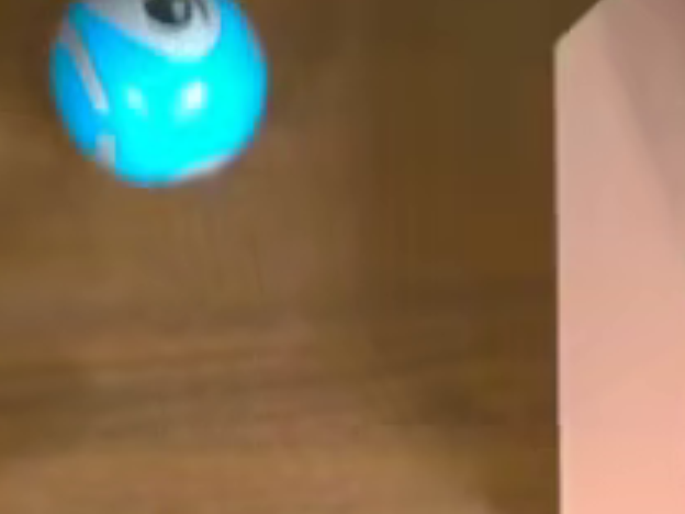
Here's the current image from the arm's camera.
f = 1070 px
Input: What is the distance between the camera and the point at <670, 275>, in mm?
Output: 284 mm or so.
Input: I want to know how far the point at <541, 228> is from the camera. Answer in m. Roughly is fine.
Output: Around 0.36 m.
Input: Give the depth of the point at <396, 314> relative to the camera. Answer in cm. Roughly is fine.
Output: About 35 cm.
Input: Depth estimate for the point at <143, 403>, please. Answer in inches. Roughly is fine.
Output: That's 13 in.
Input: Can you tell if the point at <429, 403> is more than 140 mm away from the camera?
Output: Yes
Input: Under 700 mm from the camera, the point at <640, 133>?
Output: Yes
